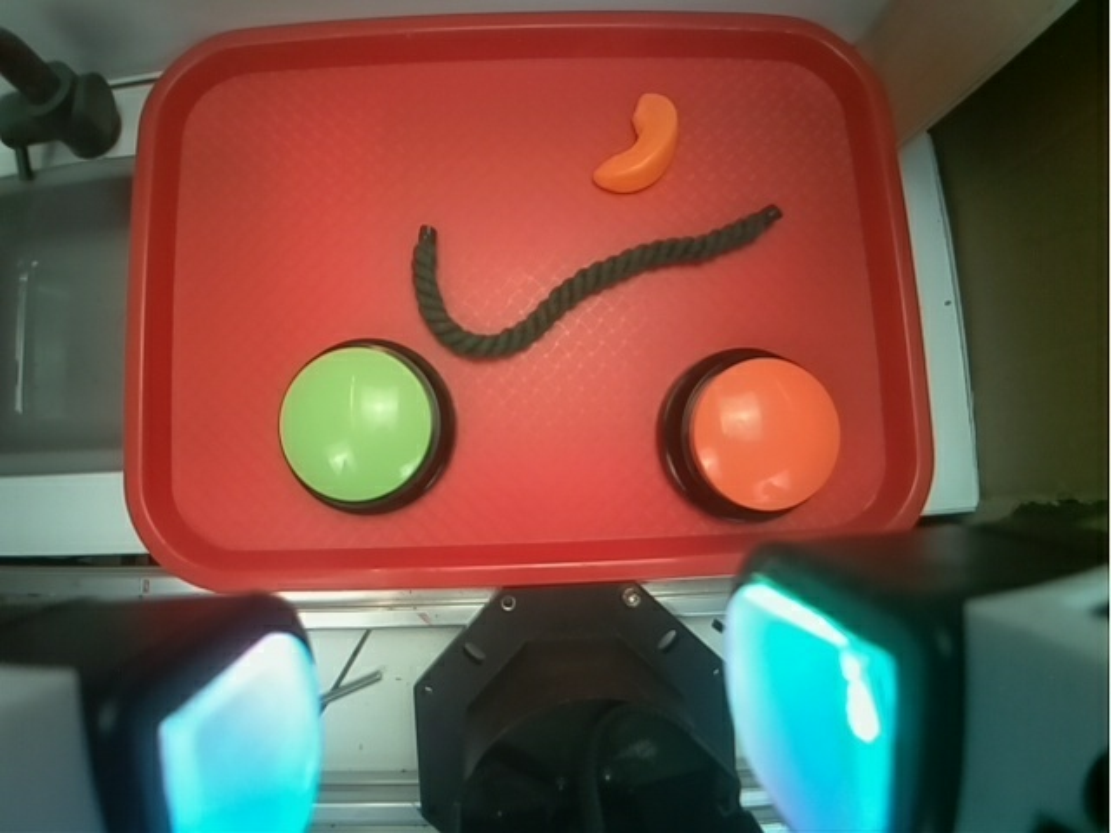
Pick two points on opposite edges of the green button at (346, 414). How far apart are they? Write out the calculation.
Physical span ≈ 6.9 cm
Edges: (302, 370), (410, 478)
Apparent span = √((410 − 302)² + (478 − 370)²) = 153 px
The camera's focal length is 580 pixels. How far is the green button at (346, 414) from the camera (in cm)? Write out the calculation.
Depth = focal length × physical span / apparent span = 580 × 6.9 / 153 = 26.2 cm
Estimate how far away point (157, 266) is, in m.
0.294
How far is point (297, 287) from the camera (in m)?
0.302
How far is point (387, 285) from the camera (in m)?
0.303
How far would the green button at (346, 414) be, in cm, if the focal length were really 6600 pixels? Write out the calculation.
Depth = focal length × physical span / apparent span = 6600 × 6.9 / 153 = 297.6 cm
